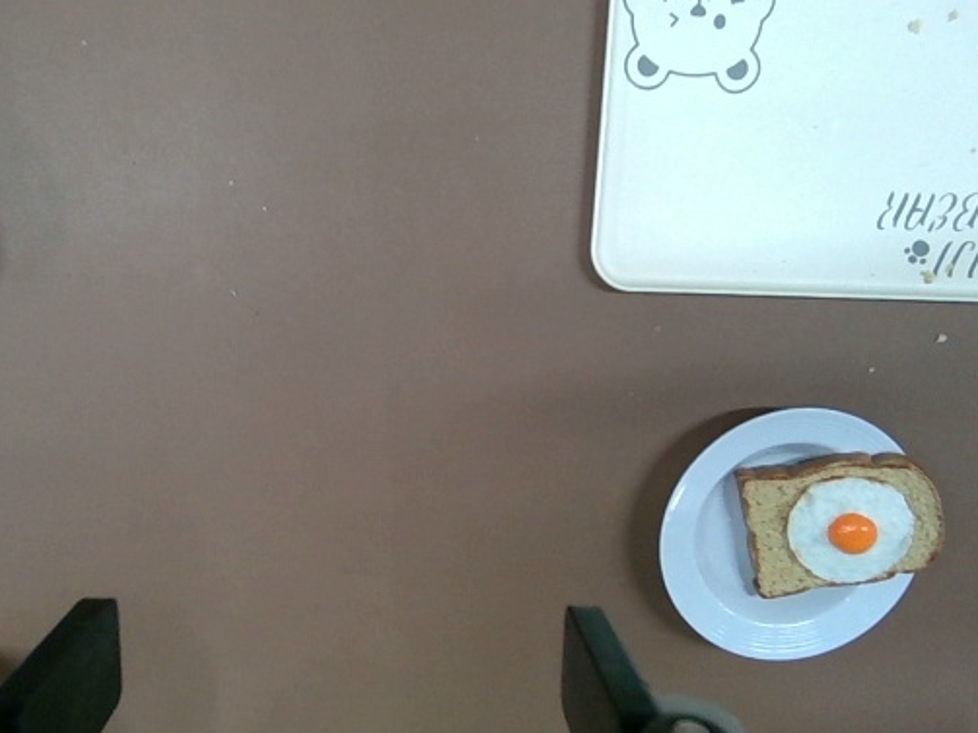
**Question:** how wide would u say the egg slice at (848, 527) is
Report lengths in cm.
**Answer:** roughly 9.5cm

